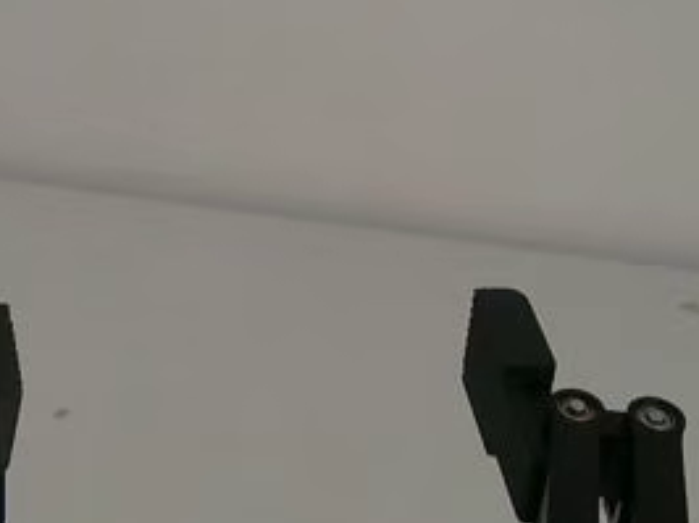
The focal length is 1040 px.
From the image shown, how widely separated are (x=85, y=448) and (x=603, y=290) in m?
0.259

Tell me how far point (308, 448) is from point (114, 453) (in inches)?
2.85

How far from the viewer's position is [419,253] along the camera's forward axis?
0.516m

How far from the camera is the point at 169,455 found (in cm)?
37.7

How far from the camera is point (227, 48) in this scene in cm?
49.1

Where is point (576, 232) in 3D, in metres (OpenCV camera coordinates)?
(0.112, -0.015, 0.538)

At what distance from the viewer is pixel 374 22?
0.480 metres

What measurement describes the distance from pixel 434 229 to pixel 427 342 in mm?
100

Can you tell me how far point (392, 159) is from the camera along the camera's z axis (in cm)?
52.0

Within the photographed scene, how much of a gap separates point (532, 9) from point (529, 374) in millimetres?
345

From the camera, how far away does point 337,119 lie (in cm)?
51.0

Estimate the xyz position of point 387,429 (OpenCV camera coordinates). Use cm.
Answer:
(1.3, 6.4, 40.5)

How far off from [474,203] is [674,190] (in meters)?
0.094

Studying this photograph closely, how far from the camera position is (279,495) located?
370 mm

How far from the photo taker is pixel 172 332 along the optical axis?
43.7 cm

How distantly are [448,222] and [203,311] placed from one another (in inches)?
5.87

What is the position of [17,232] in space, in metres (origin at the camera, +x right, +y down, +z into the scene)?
(-0.161, -0.014, 0.485)

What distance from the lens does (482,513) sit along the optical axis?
378 mm
